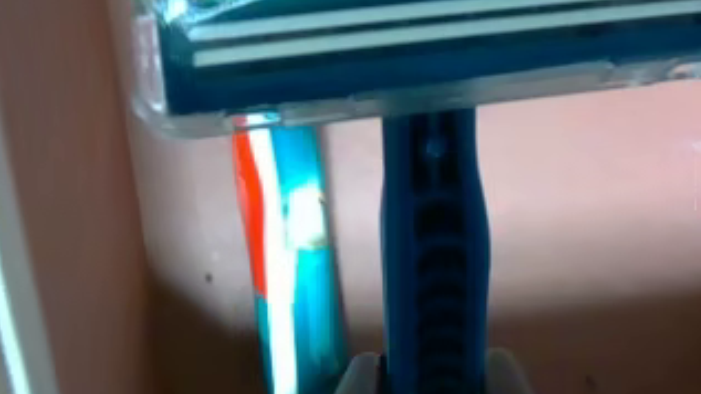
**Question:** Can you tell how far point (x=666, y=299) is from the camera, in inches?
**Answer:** 9.3

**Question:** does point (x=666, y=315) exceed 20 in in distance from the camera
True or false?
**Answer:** False

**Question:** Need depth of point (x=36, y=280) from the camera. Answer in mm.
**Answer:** 129

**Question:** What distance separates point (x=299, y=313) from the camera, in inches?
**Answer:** 8.2

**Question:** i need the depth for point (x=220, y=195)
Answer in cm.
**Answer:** 20.8

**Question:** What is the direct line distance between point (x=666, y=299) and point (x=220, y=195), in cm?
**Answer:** 15.0

